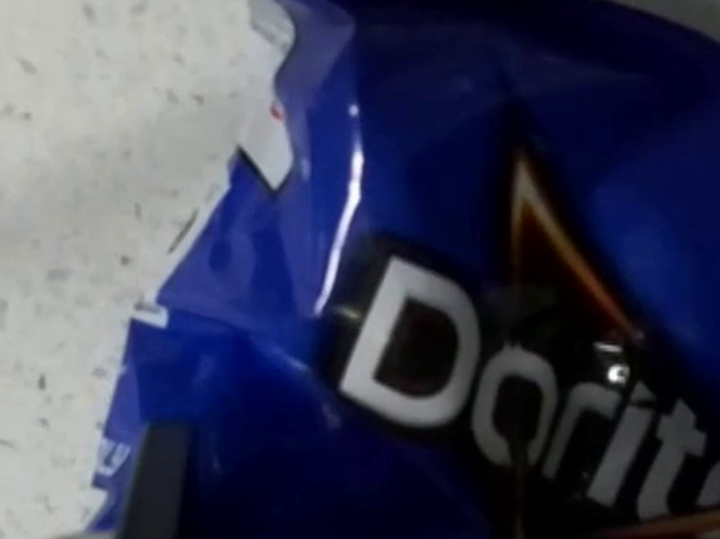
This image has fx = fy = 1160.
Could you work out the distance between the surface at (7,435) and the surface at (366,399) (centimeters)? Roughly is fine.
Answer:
About 9 cm, straight-line.
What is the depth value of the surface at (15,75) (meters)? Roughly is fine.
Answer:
The camera is 0.19 m from the surface at (15,75).
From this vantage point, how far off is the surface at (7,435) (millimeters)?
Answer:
Approximately 207 mm.
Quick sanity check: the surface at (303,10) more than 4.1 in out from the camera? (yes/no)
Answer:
Yes
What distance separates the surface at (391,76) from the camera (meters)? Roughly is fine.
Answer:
Estimated at 0.14 m.
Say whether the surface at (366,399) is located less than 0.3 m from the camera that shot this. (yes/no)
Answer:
Yes
